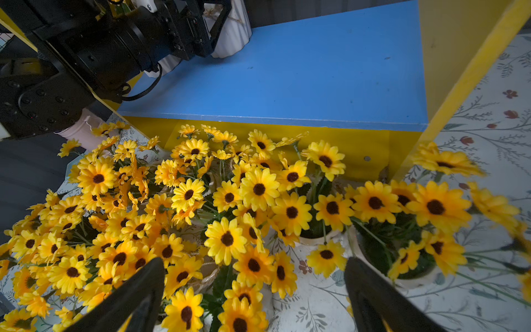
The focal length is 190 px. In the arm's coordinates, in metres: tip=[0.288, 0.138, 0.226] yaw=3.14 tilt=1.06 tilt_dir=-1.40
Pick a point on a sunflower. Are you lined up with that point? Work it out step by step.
Sunflower: at (439, 208)
Going straight down, the gripper lands at: (290, 279)
Error right in the image ≈ 0.125 m
Error up in the image ≈ 0.042 m
Image right, in the arm's axes = (cos(yaw), sin(yaw)) = (cos(3.14), sin(3.14)) = (-1.000, 0.002)
Image up, in the arm's axes = (-sin(yaw), cos(yaw)) = (-0.002, -1.000)
Move = error right × image right + error up × image up = 0.125 × (-1.000, 0.002) + 0.042 × (-0.002, -1.000) = (-0.125, -0.042) m
New position = tip + move = (0.288, 0.138) + (-0.125, -0.042) = (0.163, 0.096) m
Length of the move = √((-0.125)² + (-0.042)²) = 0.132 m
Lined up (within 0.02 m)? 0.132 ≥ 0.02, so no
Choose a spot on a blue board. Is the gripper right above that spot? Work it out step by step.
Blue board: at (332, 70)
Going straight down, the gripper lands at: (290, 279)
Error right in the image ≈ 0.082 m
Error up in the image ≈ 0.218 m
Image right, in the arm's axes = (cos(yaw), sin(yaw)) = (cos(3.14), sin(3.14)) = (-1.000, 0.002)
Image up, in the arm's axes = (-sin(yaw), cos(yaw)) = (-0.002, -1.000)
Move = error right × image right + error up × image up = 0.082 × (-1.000, 0.002) + 0.218 × (-0.002, -1.000) = (-0.082, -0.218) m
New position = tip + move = (0.288, 0.138) + (-0.082, -0.218) = (0.206, -0.080) m
Length of the move = √((-0.082)² + (-0.218)²) = 0.233 m
Lined up (within 0.02 m)? 0.233 ≥ 0.02, so no
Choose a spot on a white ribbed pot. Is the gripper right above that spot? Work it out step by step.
White ribbed pot: at (235, 35)
Going straight down, the gripper lands at: (290, 279)
Error right in the image ≈ -0.053 m
Error up in the image ≈ 0.332 m
Image right, in the arm's axes = (cos(yaw), sin(yaw)) = (cos(3.14), sin(3.14)) = (-1.000, 0.002)
Image up, in the arm's axes = (-sin(yaw), cos(yaw)) = (-0.002, -1.000)
Move = error right × image right + error up × image up = -0.053 × (-1.000, 0.002) + 0.332 × (-0.002, -1.000) = (0.052, -0.332) m
New position = tip + move = (0.288, 0.138) + (0.052, -0.332) = (0.340, -0.194) m
Length of the move = √(0.052² + (-0.332)²) = 0.336 m
Lined up (within 0.02 m)? 0.336 ≥ 0.02, so no
